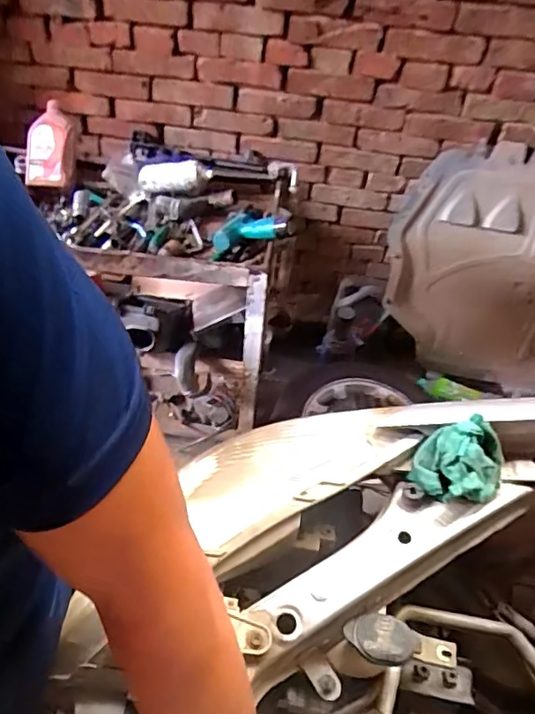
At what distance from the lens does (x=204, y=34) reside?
147.6 cm

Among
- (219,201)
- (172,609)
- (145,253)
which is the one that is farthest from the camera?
(219,201)

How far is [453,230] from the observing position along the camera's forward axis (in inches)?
67.39

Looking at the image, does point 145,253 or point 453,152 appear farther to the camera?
point 453,152

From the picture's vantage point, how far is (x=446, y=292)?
5.935 ft

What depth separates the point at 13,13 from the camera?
1.483m

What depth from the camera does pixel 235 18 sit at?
1427 millimetres

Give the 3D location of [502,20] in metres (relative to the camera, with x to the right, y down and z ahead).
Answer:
(0.537, -0.767, 1.406)

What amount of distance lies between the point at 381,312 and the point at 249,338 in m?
0.707

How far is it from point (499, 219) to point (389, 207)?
315mm

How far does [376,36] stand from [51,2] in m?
0.822

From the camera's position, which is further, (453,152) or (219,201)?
(453,152)

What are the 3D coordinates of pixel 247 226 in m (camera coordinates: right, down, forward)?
(-0.049, -0.277, 1.219)

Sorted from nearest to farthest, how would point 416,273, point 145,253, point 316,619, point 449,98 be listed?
point 316,619
point 145,253
point 449,98
point 416,273

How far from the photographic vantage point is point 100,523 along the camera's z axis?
29.1 cm

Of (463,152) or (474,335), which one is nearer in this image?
(463,152)

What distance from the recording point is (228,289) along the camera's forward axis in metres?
1.445

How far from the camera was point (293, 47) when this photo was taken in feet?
4.838

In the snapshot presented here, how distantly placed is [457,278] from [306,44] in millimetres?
798

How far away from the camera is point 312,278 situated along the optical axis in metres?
1.989

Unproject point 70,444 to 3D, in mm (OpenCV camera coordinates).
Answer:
(-100, 45, 261)

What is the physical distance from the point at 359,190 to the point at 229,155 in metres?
0.410

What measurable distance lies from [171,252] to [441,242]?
0.906m
